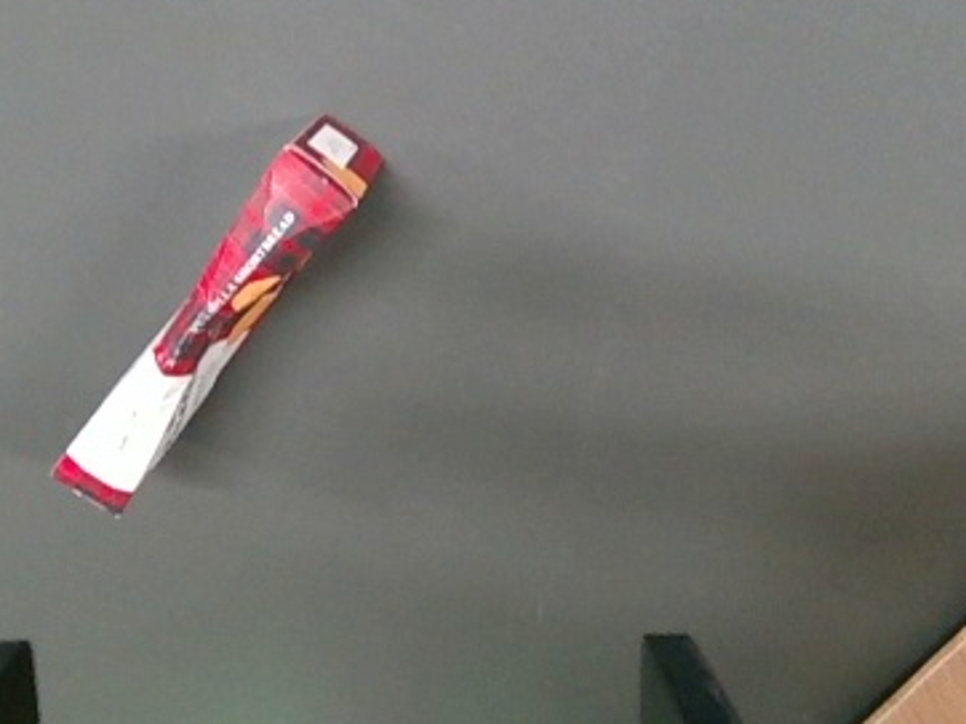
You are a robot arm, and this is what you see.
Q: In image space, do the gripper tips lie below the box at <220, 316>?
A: Yes.
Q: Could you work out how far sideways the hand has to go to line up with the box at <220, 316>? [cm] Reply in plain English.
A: It's 7.2 cm left.
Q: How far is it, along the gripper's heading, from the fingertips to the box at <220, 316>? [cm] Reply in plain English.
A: 31.8 cm.
